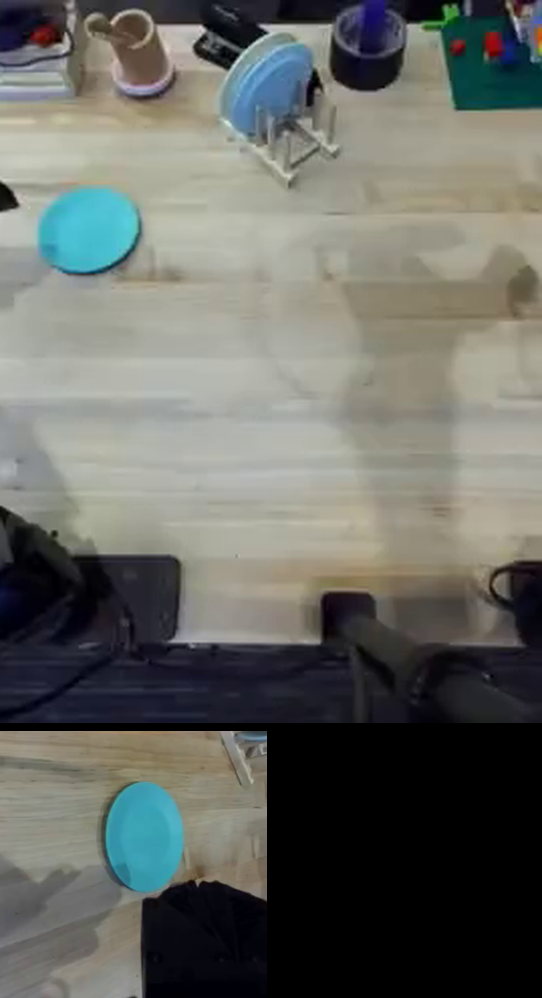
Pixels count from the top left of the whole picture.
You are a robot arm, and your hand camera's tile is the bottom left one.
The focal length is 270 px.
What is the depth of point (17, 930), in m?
0.207
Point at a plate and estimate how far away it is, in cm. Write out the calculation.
Pixel: (144, 836)
Edge pixels: (142, 781), (142, 892)
Span in the image = 892 - 781 = 111 px
Actual span ≈ 11.5 cm
Depth = focal length × actual span / span in the image = 270 × 11.5 / 111 = 28.0 cm
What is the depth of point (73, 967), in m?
0.242
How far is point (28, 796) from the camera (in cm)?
20.7
